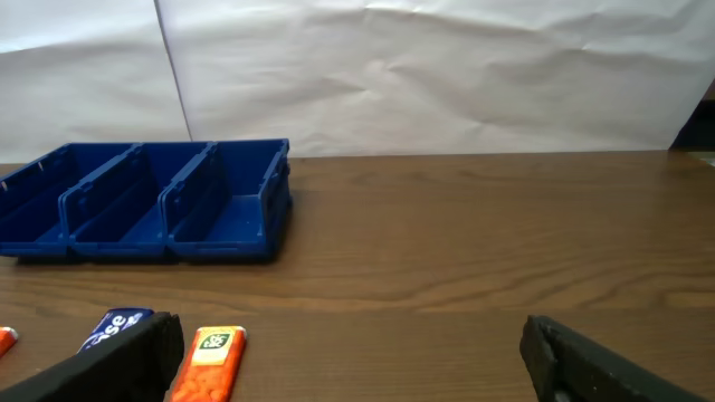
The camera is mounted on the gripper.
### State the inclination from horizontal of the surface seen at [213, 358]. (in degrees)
About 1°.

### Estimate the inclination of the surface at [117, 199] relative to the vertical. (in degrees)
About 0°.

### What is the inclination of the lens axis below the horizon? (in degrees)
About 30°.

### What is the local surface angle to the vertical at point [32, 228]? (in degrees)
About 6°.

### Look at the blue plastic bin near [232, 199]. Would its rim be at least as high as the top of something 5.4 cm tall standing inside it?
Yes.

